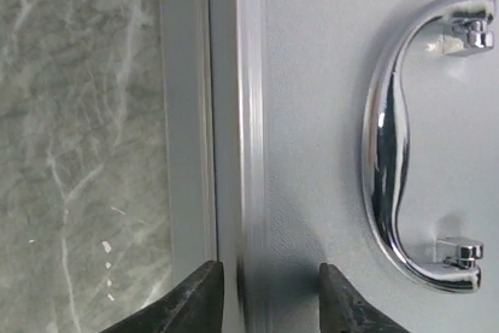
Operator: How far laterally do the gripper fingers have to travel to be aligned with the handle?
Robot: right: 5.2 cm
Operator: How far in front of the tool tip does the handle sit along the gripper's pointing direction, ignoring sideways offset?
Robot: 6.2 cm
